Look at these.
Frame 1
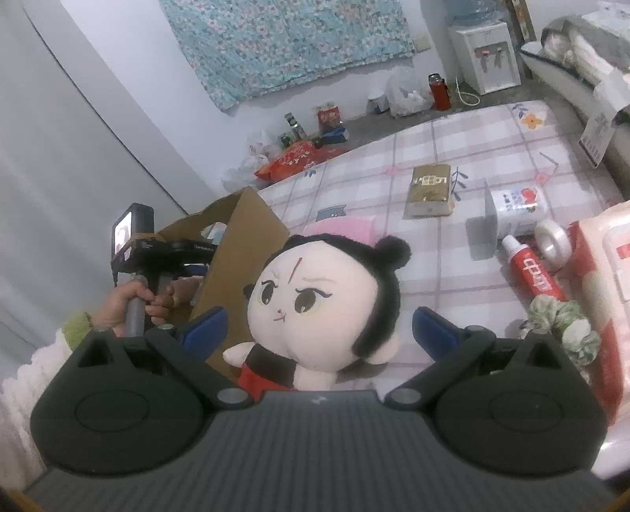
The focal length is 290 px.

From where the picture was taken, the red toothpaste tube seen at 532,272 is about 216 millimetres away.
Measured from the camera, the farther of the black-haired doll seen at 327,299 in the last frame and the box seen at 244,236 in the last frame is the box.
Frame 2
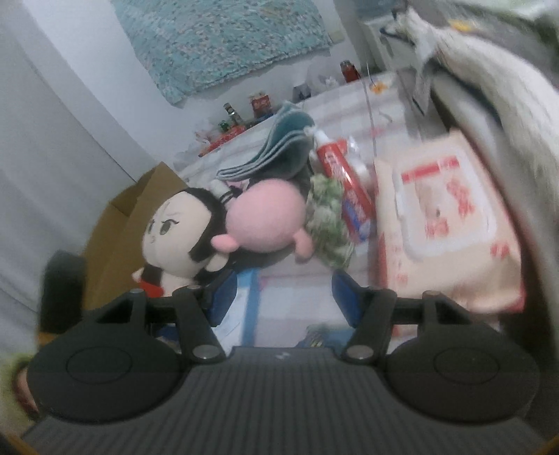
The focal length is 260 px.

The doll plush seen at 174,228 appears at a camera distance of 296 millimetres.
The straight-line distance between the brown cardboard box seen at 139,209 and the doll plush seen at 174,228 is 187 millimetres.
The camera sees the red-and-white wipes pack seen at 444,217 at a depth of 181 millimetres.
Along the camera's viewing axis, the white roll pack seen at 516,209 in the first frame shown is 247 millimetres out.
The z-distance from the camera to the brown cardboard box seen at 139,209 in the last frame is 426 millimetres.
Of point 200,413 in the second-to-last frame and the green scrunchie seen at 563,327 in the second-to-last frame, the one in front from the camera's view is point 200,413 in the second-to-last frame.
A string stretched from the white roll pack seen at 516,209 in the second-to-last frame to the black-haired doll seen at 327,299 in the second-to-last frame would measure 208 millimetres.
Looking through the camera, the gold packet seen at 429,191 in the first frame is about 360 millimetres away.
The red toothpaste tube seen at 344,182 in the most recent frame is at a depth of 283 millimetres.
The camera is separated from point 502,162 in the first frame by 360 millimetres.
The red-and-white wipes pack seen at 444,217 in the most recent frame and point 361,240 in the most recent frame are 101 millimetres apart.
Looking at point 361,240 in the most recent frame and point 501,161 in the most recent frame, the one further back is point 361,240 in the most recent frame.
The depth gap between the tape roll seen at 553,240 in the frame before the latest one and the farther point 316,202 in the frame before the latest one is 298 millimetres.
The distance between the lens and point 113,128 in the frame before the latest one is 1206 millimetres.
